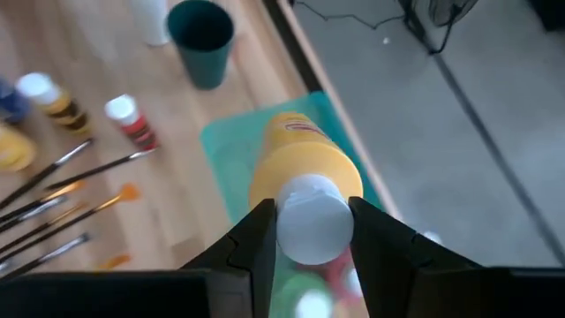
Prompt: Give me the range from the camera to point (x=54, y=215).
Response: 348mm

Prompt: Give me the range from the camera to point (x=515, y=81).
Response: 1830mm

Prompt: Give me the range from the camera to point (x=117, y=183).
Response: 374mm

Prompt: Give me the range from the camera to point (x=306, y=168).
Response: 116mm

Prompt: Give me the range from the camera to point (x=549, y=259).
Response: 1493mm

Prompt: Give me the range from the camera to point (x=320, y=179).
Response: 103mm

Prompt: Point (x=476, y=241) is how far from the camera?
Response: 1427mm

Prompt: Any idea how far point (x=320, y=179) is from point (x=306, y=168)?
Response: 14mm

